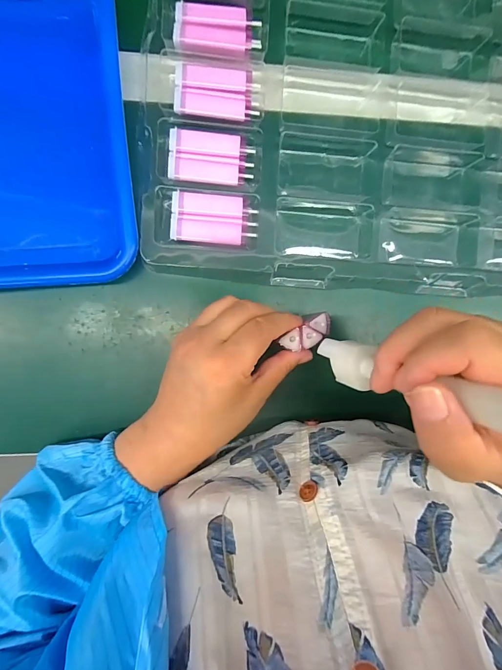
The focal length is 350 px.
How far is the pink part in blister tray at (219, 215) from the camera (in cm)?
28.5
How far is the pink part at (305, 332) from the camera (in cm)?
25.8
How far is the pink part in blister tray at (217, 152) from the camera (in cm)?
29.2
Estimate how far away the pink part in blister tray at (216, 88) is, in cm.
28.7
